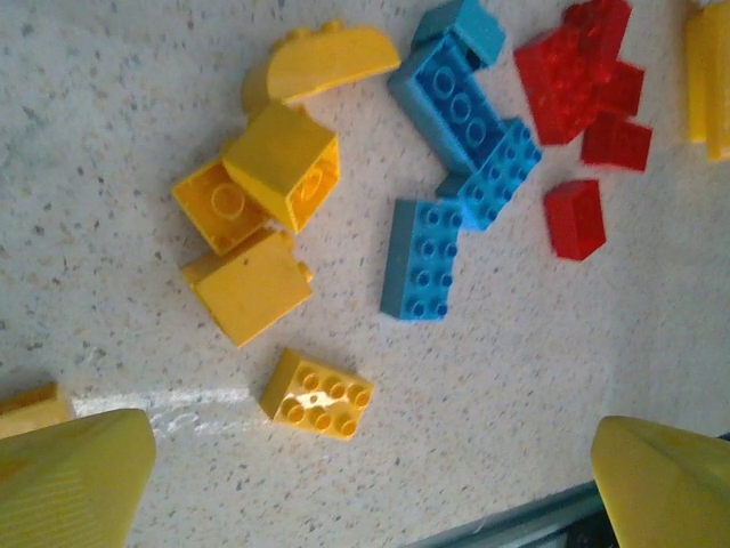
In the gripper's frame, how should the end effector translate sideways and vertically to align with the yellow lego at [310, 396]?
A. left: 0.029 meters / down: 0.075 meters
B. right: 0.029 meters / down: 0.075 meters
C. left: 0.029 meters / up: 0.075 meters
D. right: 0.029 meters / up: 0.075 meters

A

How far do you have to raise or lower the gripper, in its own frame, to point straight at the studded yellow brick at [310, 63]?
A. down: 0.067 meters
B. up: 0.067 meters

B

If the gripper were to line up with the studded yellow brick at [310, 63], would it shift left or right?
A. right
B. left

B

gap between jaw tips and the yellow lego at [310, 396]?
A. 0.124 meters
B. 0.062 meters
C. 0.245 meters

A

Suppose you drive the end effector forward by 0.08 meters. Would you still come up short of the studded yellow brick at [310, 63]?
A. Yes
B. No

A

